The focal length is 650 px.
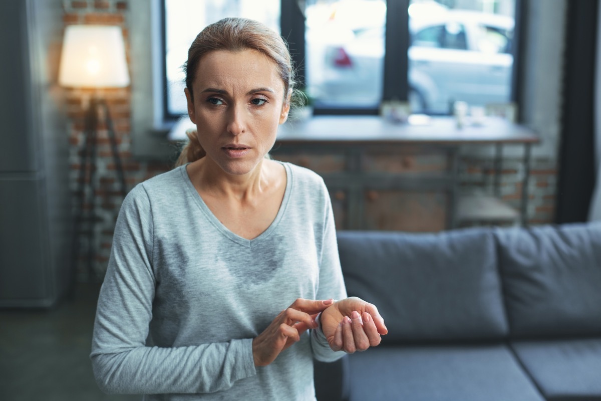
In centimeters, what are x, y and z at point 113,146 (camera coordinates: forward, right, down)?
(384, -111, -32)

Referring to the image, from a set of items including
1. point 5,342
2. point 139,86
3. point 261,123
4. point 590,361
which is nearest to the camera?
point 261,123

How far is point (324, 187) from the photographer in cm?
126

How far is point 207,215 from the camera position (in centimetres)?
113

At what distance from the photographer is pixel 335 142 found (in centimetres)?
342

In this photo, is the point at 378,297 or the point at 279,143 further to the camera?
the point at 279,143

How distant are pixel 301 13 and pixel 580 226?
2216mm

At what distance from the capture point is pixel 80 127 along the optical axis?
154 inches

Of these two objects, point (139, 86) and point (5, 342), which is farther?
point (139, 86)

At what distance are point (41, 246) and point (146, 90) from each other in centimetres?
110

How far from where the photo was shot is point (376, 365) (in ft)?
7.27

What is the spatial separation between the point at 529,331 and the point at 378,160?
142cm

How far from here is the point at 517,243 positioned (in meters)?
2.41

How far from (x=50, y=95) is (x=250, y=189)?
2719 millimetres

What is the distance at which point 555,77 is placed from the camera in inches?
157

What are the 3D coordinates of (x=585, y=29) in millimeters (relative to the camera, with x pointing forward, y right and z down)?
(3764, 1658, -991)

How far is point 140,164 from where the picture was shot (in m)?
4.04

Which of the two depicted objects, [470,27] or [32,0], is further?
[470,27]

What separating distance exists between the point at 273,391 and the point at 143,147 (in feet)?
9.84

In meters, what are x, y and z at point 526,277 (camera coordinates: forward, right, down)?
(2.36, 0.82, 0.28)

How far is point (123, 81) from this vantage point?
359 centimetres

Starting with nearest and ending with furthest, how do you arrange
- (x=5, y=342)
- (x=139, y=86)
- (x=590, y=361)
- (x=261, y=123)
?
(x=261, y=123), (x=590, y=361), (x=5, y=342), (x=139, y=86)

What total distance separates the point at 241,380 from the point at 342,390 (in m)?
0.92
